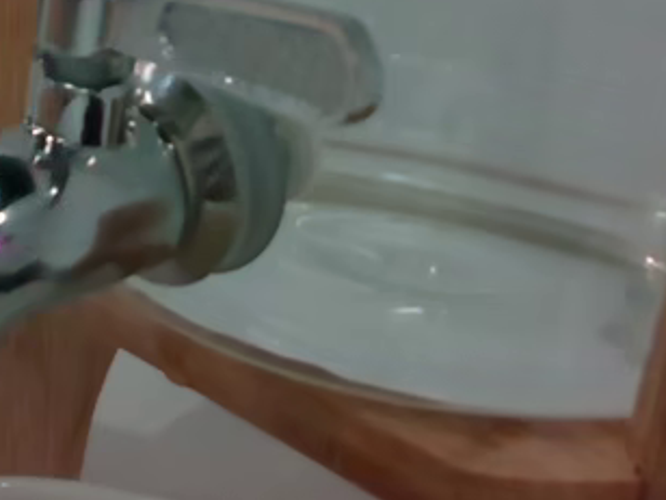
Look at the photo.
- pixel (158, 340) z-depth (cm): 21.4
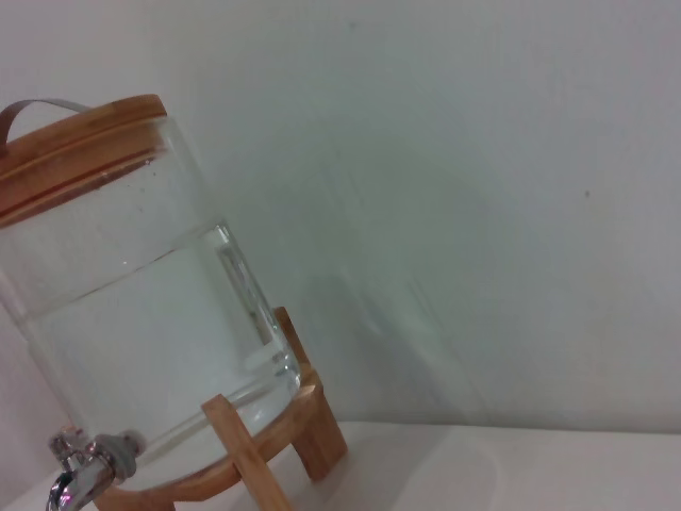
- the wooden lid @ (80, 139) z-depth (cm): 36.4
